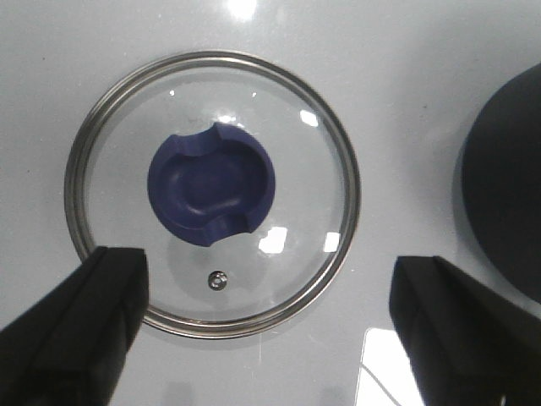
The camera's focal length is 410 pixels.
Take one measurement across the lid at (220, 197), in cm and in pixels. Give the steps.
True size ≈ 17.8 cm
Edges: (111, 89), (318, 294)
Size in the image = √((318 - 111)² + (294 - 89)²) = 291 px
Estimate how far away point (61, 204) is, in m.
0.252
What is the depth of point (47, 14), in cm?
26.4
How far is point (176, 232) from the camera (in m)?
0.195
